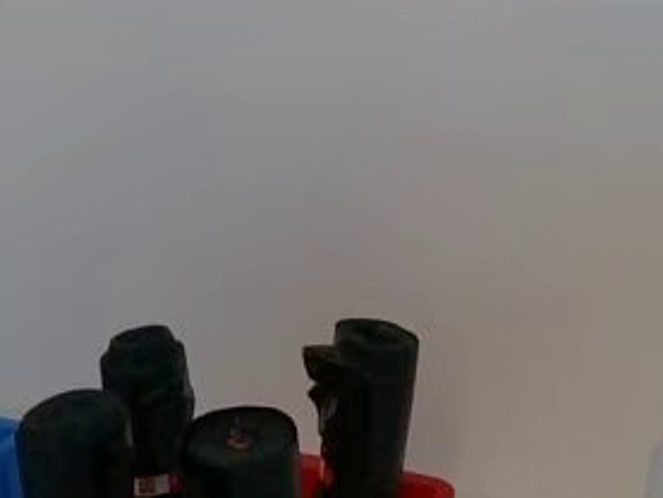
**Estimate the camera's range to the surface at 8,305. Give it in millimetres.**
715 mm.

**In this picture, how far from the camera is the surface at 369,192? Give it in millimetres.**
576 mm.

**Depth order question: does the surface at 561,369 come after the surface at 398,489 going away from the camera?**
Yes.

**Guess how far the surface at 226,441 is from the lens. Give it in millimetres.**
369 mm.

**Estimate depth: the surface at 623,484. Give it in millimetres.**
565 mm.

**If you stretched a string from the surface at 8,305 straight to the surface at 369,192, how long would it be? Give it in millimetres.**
300 mm.

